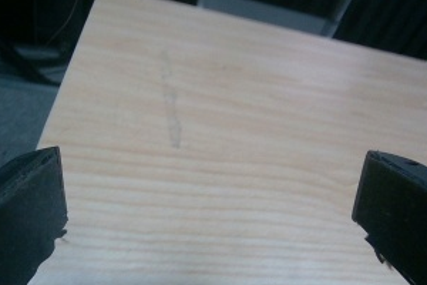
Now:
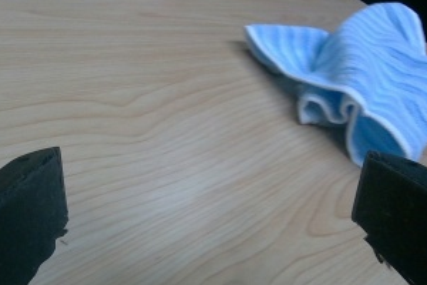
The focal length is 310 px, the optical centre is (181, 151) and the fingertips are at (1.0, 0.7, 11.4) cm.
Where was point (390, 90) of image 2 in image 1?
out of view
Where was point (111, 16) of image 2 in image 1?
[328, 110]
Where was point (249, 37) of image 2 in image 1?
out of view
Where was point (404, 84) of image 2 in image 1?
out of view
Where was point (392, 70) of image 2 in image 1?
out of view
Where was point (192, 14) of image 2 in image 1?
[400, 121]
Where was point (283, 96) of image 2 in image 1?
out of view
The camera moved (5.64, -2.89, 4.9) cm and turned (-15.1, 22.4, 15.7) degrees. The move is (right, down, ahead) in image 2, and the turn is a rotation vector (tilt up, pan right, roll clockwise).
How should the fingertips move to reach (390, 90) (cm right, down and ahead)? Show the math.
Match in image 1: out of view, so can't triangulate
Estimated depth ≈ 24.7 cm
Right of the camera ≈ 16.9 cm
Down from the camera ≈ -4.9 cm
Offset = (right, down, depth) − fingertips = (16.9, -4.9, 24.7) − (1.0, 0.7, 11.4) = (15.9, -5.6, 13.3) cm
Would closing now pinch that exact spot? no
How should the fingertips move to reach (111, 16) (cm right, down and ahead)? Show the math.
Match in image 1: (328, 110)
Lens distortion: small
With the camera's turn undone = (328, 110) rotated by (15.1, -22.4, -15.7) degrees = (177, 7)
Parallax in x = 177 − 111 = 66 px
Pixels from centre = 177 − 181 = -4 px
Depth = (focal length × move right − pixels from centre × move ahead) ÷ parallax = (310 × 5.64 − (-4) × 4.9) ÷ 66 = (1748.4 − (-19.6)) ÷ 66 = 1768 ÷ 66 = 26.8 cm
Right of the camera = (x − centre x) × depth ÷ focal length = (111 − 181) × 26.8 ÷ 310 = -6.1 cm
Down from the camera = (y − centre y) × depth ÷ focal length = (16 − 151) × 26.8 ÷ 310 = -11.7 cm
Offset = (right, down, depth) − fingertips = (-6.1, -11.7, 26.8) − (1.0, 0.7, 11.4) = (-7.1, -12.4, 15.4) cm
Would closing now pinch that exact spot? no
